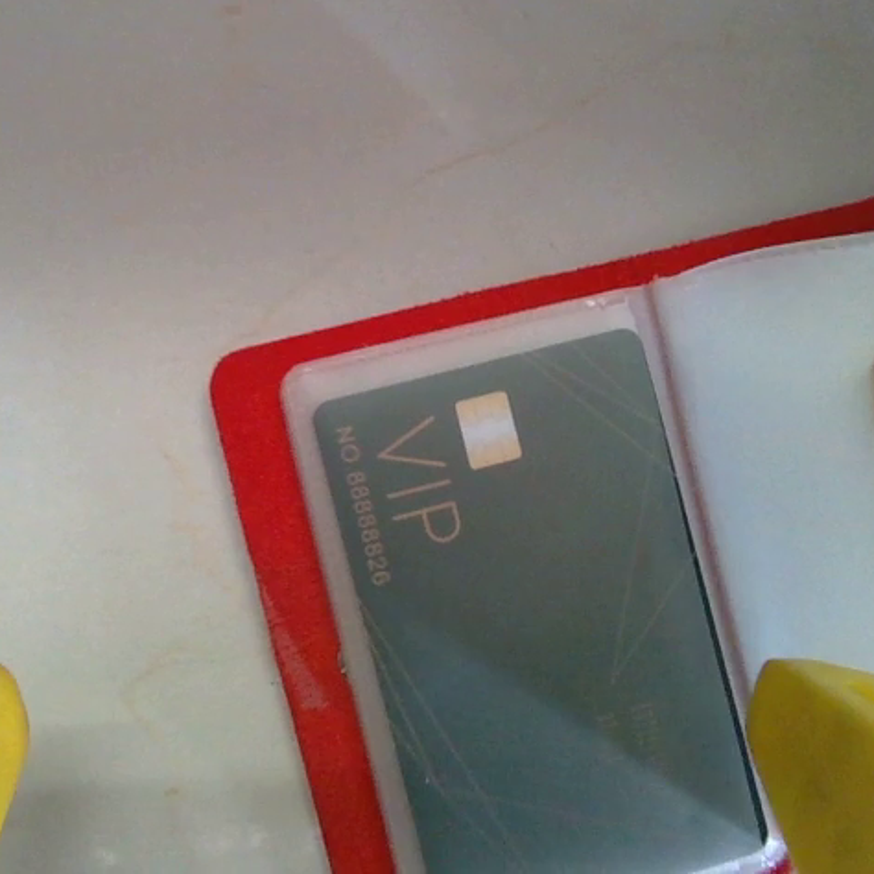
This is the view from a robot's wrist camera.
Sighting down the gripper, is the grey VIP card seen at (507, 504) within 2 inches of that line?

yes

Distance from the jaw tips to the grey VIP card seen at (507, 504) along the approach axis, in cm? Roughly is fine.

4 centimetres

